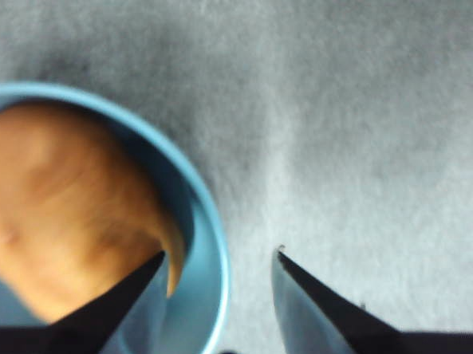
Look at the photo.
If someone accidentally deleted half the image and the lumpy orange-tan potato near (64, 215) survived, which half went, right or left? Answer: right
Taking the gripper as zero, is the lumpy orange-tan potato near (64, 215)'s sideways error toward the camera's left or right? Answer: left
